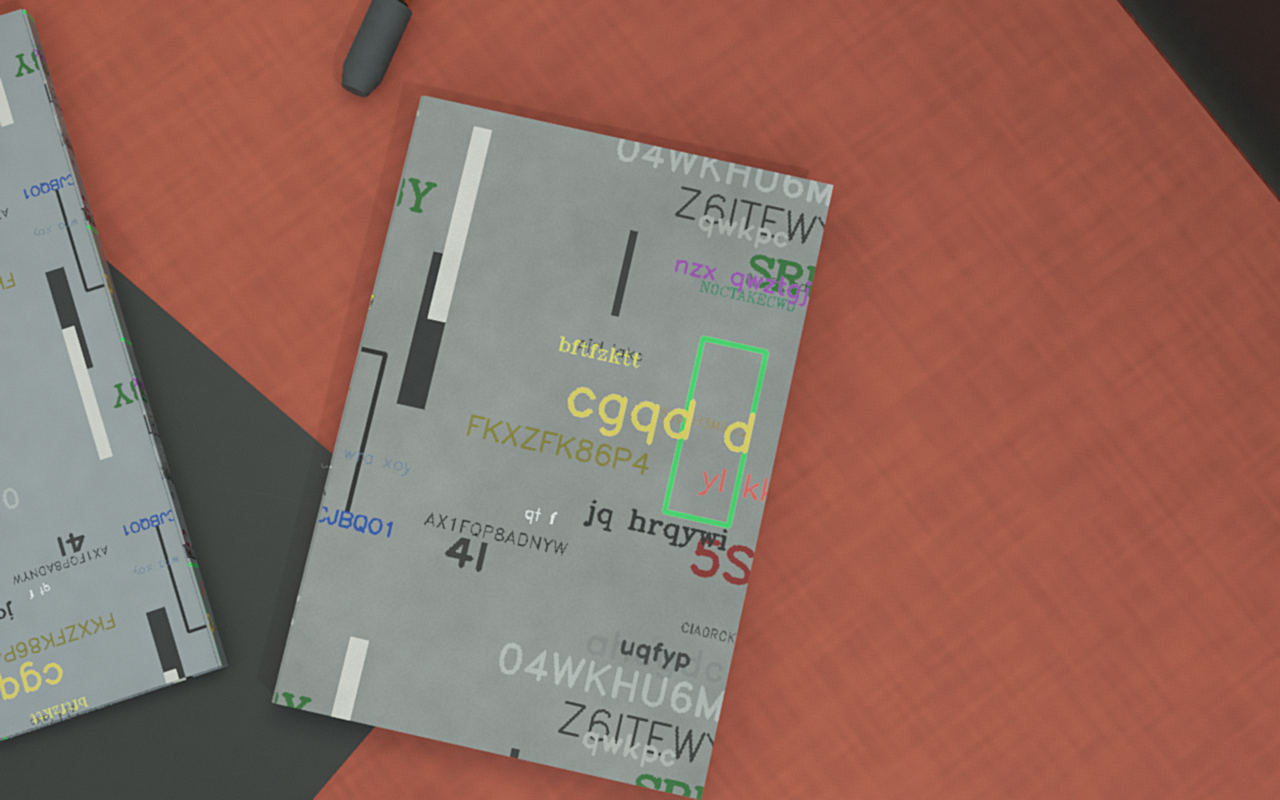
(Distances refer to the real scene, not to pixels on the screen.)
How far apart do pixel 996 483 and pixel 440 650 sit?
0.654 feet

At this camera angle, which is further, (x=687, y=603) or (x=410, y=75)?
(x=410, y=75)

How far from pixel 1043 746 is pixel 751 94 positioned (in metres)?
0.249

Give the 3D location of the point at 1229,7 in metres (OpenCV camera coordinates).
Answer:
(0.198, -0.132, 0.671)

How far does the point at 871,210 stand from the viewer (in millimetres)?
705

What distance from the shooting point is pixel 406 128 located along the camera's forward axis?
0.708m

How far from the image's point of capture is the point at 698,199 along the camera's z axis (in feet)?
2.253

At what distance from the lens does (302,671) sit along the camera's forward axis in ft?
2.176

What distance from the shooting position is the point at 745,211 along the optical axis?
2.251ft

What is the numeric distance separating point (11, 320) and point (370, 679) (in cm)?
17.5

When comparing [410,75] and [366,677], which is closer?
[366,677]

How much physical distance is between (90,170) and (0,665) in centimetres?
17.5

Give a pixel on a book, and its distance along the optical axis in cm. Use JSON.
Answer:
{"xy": [556, 447], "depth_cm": 67.4}

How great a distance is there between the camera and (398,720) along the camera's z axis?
66.1 cm

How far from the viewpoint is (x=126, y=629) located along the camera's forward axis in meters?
0.670

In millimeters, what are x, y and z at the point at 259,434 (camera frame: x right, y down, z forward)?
(-132, 12, 692)

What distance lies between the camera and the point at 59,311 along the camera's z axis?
0.685 meters
